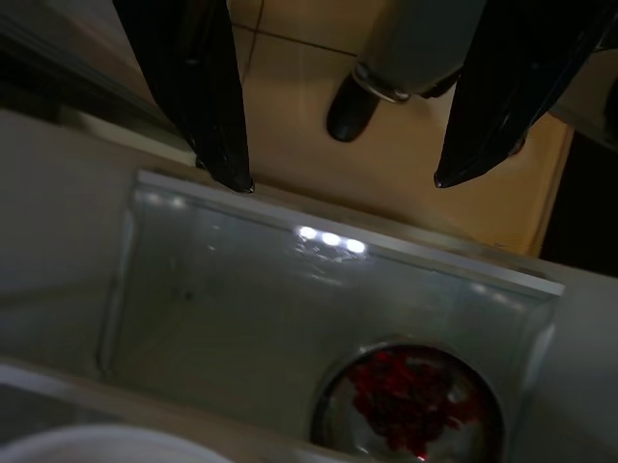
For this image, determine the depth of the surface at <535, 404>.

Around 0.407 meters.

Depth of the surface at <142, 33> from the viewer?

Around 0.064 meters.

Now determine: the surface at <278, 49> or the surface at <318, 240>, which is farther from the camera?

The surface at <278, 49>.

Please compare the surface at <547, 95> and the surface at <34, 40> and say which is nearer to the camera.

The surface at <547, 95>.

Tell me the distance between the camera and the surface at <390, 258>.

Around 0.431 meters.

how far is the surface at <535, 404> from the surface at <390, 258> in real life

Around 0.219 meters.

